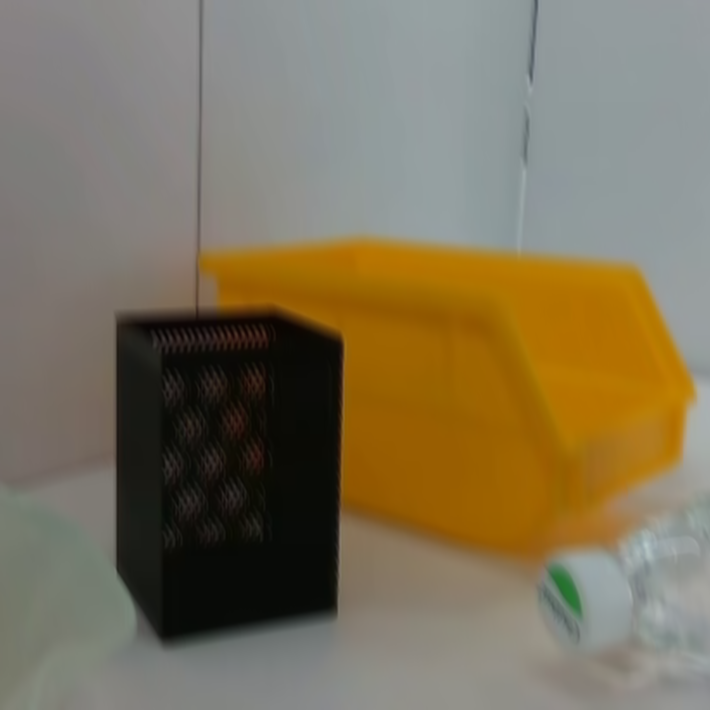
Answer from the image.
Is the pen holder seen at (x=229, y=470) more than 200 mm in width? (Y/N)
N

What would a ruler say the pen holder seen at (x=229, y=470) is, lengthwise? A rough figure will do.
127 mm

